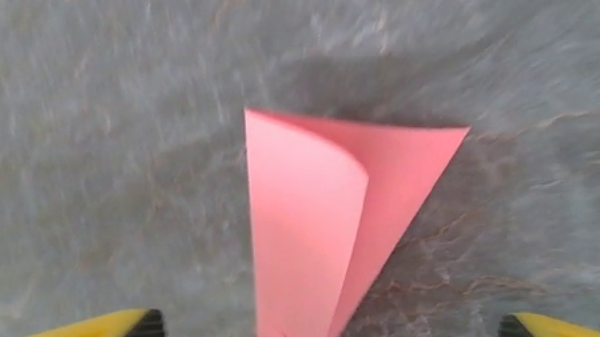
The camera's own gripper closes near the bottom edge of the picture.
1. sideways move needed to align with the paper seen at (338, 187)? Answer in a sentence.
The lateral move that lines the hand up with the paper is 0.3 cm to the right.
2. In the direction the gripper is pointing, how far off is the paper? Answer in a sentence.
The approach-axis offset between the TCP and the paper is 12.9 cm.
